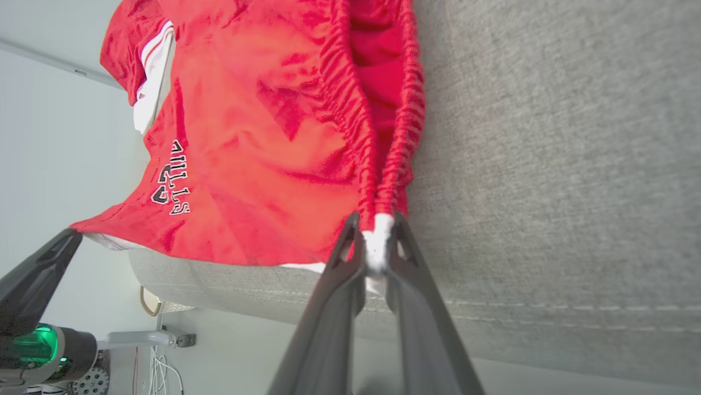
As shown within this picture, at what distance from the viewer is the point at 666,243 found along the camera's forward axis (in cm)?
6.7

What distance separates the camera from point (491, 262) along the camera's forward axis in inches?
3.88

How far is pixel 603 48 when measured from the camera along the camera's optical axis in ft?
0.23

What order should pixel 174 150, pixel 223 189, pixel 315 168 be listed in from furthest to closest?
1. pixel 174 150
2. pixel 223 189
3. pixel 315 168

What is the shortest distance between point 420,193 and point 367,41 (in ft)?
0.20

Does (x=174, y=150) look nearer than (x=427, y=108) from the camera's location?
No

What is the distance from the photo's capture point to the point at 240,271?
0.23m

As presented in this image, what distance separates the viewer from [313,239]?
0.444ft

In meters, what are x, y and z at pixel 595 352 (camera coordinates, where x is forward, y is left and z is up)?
(0.088, -0.071, -0.045)

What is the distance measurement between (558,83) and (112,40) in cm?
59.3

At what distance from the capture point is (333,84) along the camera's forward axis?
0.388 ft

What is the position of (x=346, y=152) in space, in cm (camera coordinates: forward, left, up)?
(12.1, 0.1, 1.7)

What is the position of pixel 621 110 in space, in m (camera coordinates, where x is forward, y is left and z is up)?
(0.068, -0.062, 0.020)

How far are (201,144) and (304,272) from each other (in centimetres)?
10.3

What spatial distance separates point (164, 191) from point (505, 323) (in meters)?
0.26

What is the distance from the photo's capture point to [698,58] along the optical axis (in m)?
0.06

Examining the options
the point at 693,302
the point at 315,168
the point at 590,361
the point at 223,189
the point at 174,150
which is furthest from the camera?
the point at 174,150

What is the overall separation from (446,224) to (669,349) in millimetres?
65

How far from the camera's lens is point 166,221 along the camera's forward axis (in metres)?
0.24

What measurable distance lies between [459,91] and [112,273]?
4.352ft

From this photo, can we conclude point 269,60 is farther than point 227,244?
No

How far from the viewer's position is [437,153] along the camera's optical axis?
0.10 m
